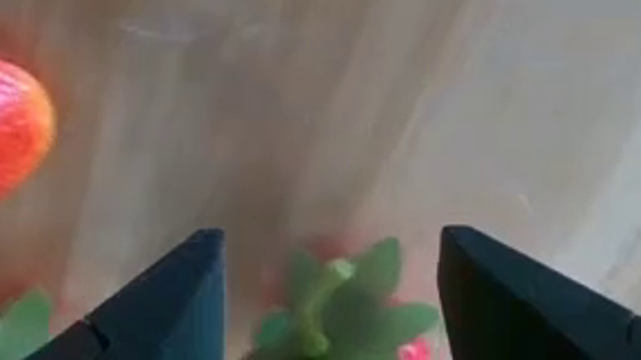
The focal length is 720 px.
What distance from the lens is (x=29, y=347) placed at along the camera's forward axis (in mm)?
132

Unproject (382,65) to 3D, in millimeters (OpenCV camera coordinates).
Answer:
(10, -19, 119)

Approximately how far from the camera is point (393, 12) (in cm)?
11.4

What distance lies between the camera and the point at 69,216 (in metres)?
0.133

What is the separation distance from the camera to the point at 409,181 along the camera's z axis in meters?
0.131

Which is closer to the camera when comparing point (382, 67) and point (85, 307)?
point (382, 67)

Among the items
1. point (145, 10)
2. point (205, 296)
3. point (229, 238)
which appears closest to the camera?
point (205, 296)

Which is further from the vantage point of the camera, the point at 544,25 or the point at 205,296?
the point at 544,25

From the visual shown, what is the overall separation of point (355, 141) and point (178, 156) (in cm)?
3.1

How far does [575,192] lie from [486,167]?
0.057 ft

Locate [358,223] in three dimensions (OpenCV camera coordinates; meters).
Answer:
(0.007, 0.008, 0.135)

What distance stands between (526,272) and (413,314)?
0.040 metres

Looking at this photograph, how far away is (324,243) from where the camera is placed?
0.137 m

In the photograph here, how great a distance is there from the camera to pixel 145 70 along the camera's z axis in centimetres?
11.8

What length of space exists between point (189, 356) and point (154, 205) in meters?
0.058

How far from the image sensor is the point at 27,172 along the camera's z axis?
0.396 feet

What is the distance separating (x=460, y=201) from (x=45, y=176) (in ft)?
0.248

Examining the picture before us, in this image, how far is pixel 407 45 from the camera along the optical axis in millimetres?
117

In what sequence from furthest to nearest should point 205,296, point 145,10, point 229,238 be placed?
point 229,238, point 145,10, point 205,296

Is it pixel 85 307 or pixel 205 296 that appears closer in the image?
pixel 205 296

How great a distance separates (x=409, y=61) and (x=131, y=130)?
49 mm

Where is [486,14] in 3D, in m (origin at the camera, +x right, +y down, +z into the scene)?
(0.026, -0.026, 0.115)

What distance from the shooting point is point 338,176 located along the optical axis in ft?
0.426
